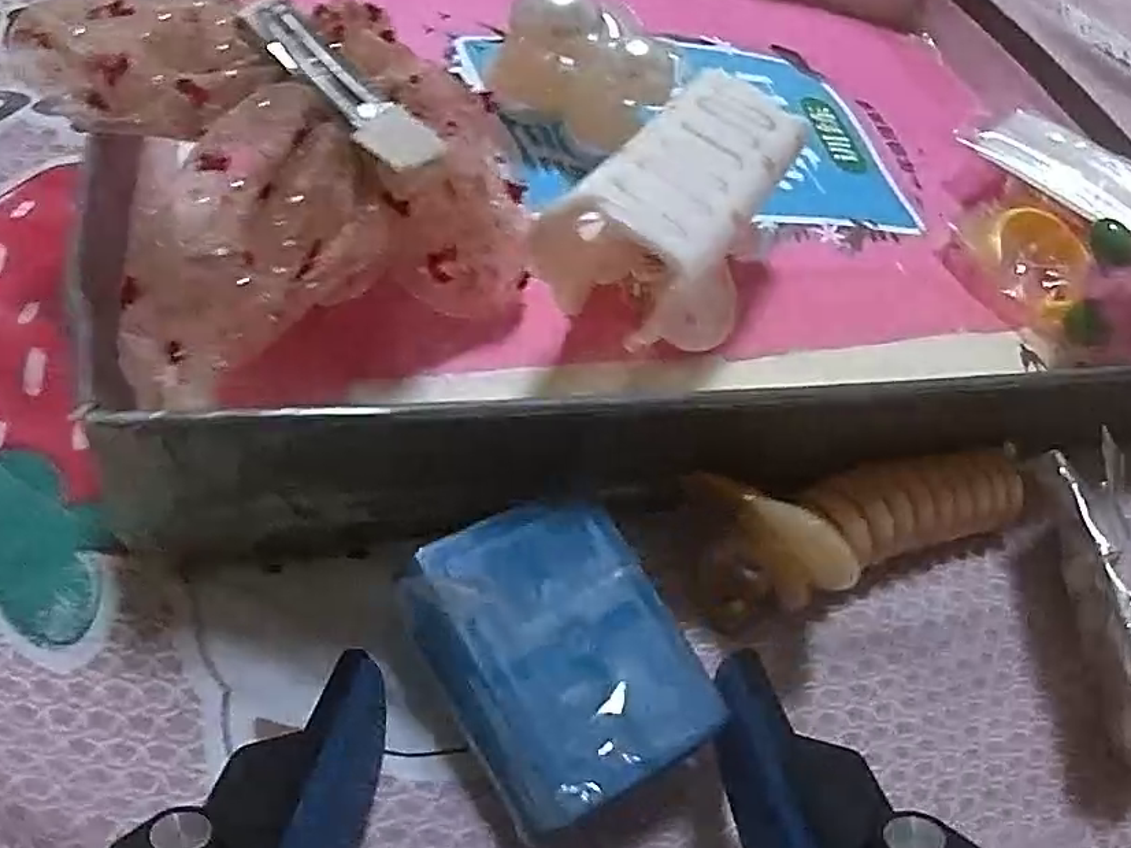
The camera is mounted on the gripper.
Please work out how wide the small box is. Use a full sentence.
The true width of the small box is 3.3 cm.
What's the camera depth reading for the tray? Use a full sentence.
From where the picture was taken, the tray is about 12.4 cm away.
